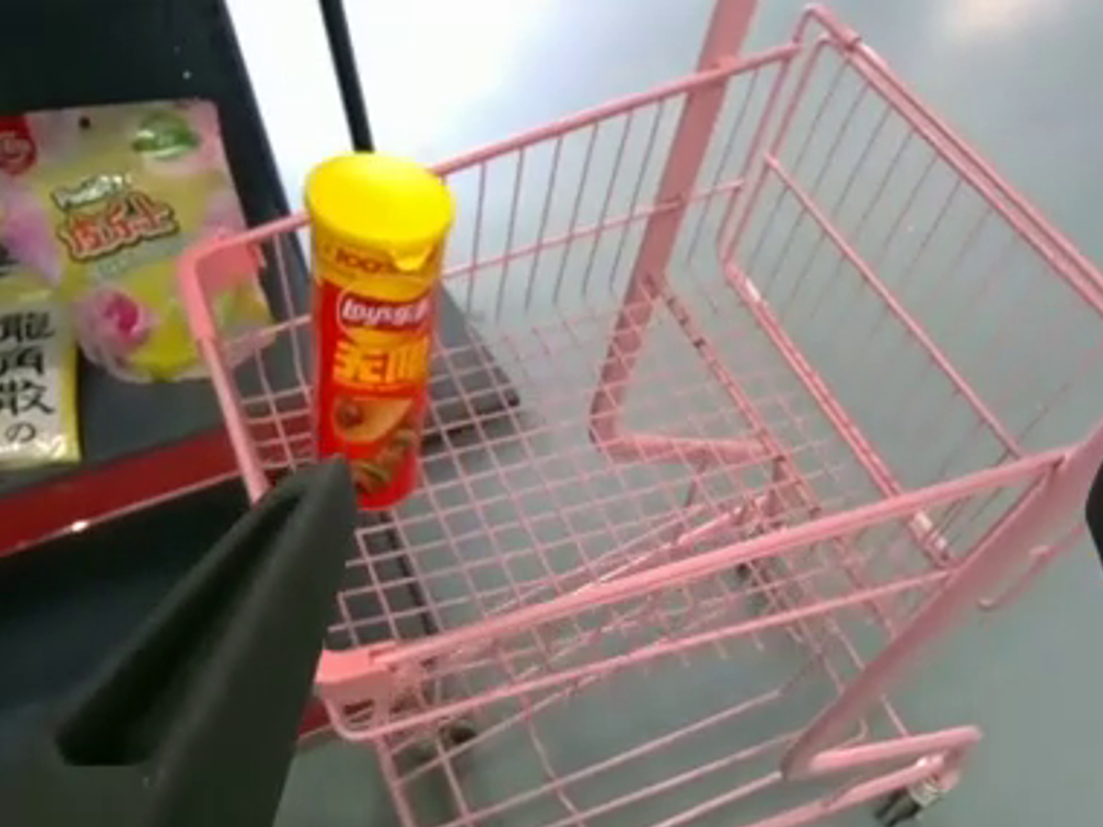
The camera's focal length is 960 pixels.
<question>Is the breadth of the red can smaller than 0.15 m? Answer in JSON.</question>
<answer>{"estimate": true}</answer>
